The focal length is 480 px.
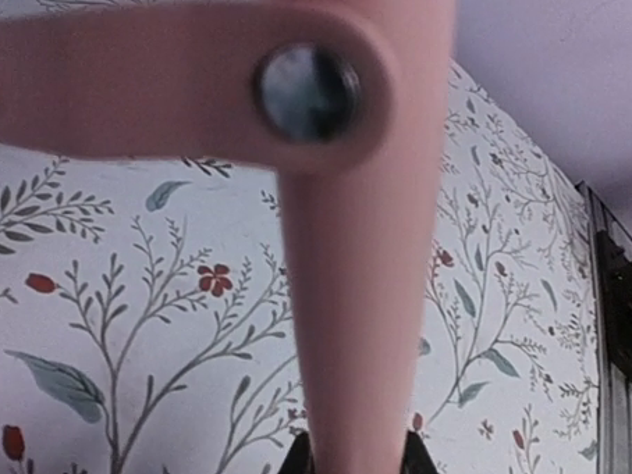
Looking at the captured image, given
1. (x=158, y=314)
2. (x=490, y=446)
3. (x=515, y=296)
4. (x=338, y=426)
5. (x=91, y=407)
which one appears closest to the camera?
(x=338, y=426)

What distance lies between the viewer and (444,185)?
0.310 m

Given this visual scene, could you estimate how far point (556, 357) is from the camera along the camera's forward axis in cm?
27.3

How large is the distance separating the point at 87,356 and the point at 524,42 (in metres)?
0.553

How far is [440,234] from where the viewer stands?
0.274 m

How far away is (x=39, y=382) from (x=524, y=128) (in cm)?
57.9

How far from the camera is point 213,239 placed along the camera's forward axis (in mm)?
180

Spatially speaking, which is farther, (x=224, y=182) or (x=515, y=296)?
(x=515, y=296)

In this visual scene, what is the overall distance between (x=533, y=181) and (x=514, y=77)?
0.563 ft

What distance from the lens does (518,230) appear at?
1.124 feet

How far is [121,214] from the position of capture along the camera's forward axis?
161mm

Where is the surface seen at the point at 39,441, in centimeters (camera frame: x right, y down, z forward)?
(-7.5, 5.6, 10.7)

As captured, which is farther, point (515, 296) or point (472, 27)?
point (472, 27)

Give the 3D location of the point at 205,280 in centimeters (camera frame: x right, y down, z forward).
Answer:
(-4.0, 1.6, 16.8)

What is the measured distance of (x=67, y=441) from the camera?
111 millimetres

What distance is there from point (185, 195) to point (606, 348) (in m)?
0.336

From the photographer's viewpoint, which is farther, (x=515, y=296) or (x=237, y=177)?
(x=515, y=296)

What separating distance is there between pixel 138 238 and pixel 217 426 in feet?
0.228

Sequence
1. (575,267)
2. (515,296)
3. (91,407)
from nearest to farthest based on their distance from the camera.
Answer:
(91,407) < (515,296) < (575,267)

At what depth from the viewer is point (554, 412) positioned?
0.239 metres

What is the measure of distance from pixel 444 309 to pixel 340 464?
0.187 metres

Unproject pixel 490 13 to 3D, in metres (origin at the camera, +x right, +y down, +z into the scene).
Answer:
(0.205, -0.266, 0.494)

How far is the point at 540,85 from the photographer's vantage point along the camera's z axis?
51.3 centimetres
